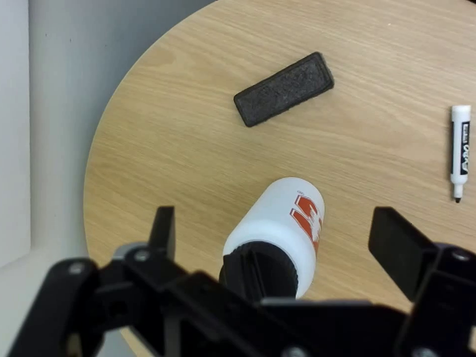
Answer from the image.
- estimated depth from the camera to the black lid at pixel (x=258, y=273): 12 in
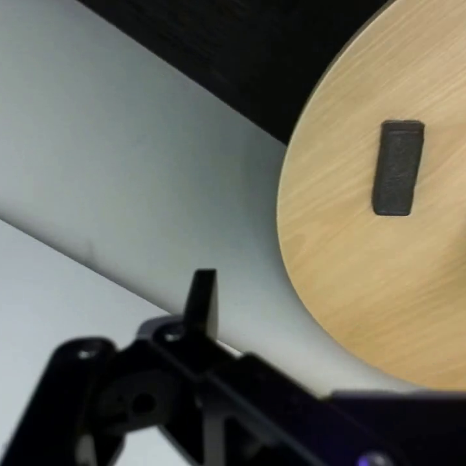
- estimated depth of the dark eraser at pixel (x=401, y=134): 23 in
